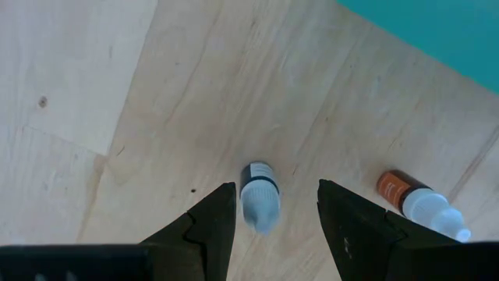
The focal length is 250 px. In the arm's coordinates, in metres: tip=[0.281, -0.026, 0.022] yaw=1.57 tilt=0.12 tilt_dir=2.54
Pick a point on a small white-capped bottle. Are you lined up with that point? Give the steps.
Small white-capped bottle: pixel (260, 200)
Where the gripper would land: (274, 186)
Gap right in the picture: about -0.007 m
Gap up in the picture: about -0.002 m
Picture right, in the arm's axes = (cos(yaw), sin(yaw)) = (cos(1.57), sin(1.57)) = (0.001, 1.000)
Picture up, in the arm's axes = (-sin(yaw), cos(yaw)) = (-1.000, 0.001)
Move = gap right * picture right + gap up * picture up = -0.007 * (0.001, 1.000) + (-0.002) * (-1.000, 0.001) = (0.002, -0.007) m
New position = tip + move = (0.281, -0.026) + (0.002, -0.007) = (0.283, -0.033) m
Length of the move = sqrt(0.002^2 + (-0.007)^2) = 0.007 m
Lined up (within 0.02 m)? 0.007 < 0.02, so yes
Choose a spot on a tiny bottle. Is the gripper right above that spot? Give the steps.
Tiny bottle: pixel (422, 204)
Where the gripper would land: (274, 186)
Gap right in the picture: about 0.068 m
Gap up in the picture: about -0.010 m
Picture right, in the arm's axes = (cos(yaw), sin(yaw)) = (cos(1.57), sin(1.57)) = (0.001, 1.000)
Picture up, in the arm's axes = (-sin(yaw), cos(yaw)) = (-1.000, 0.001)
Move = gap right * picture right + gap up * picture up = 0.068 * (0.001, 1.000) + (-0.010) * (-1.000, 0.001) = (0.010, 0.068) m
New position = tip + move = (0.281, -0.026) + (0.010, 0.068) = (0.291, 0.042) m
Length of the move = sqrt(0.010^2 + 0.068^2) = 0.069 m
Lined up (within 0.02 m)? 0.069 >= 0.02, so no
